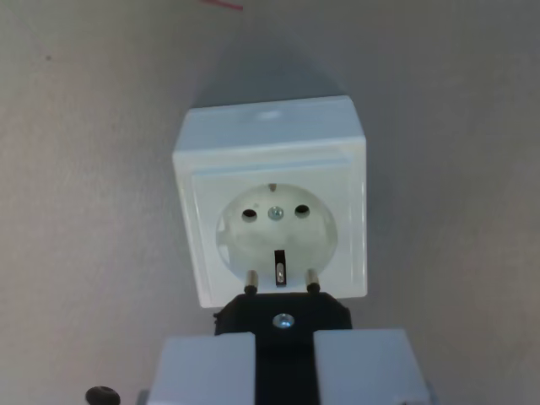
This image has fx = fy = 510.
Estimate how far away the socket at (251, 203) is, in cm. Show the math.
True size: about 5.8 cm
Endpoints: (182, 208), (364, 195)
Size in the image = sqrt((364 - 182)^2 + (208 - 195)^2) = 182 px
Distance from the camera = focal length * true size / size in the image = 510 * 5.8 / 182 = 16.3 cm
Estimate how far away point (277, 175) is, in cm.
15.6
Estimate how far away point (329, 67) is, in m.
0.192
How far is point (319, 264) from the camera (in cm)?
17.5
